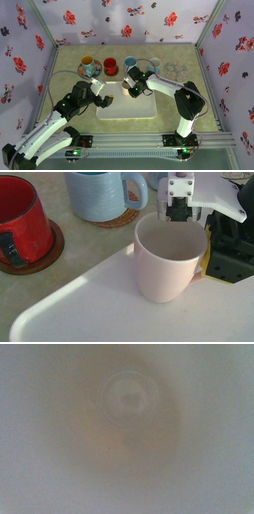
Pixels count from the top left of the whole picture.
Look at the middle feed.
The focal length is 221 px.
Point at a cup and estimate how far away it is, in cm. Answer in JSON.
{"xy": [165, 265], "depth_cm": 22.1}
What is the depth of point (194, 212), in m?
0.196
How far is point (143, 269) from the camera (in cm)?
24.6
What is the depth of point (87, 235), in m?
0.365
